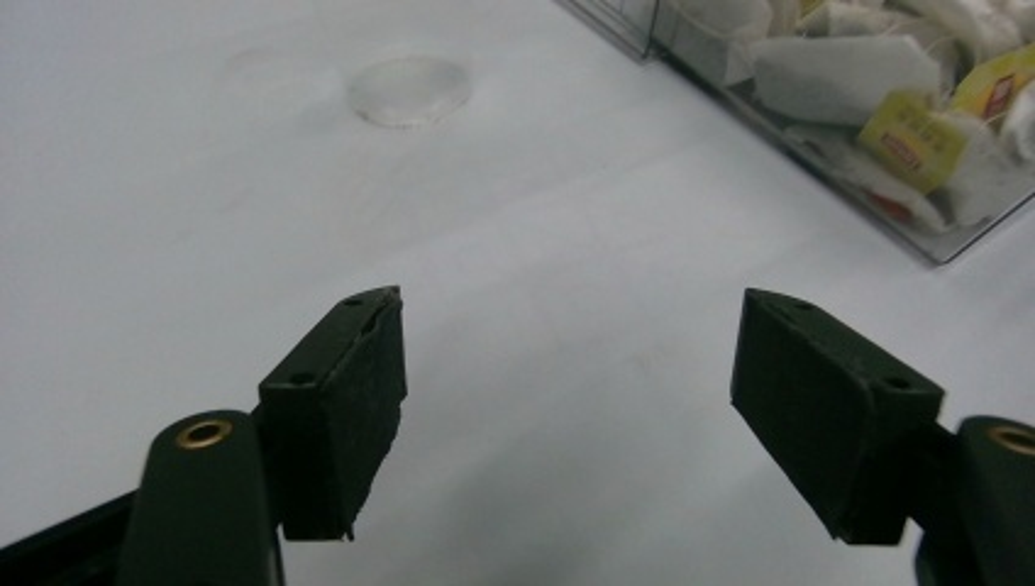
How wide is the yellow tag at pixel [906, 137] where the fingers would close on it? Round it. Roughly 3 centimeters.
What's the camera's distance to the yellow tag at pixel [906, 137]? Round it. Maybe 16 centimeters.
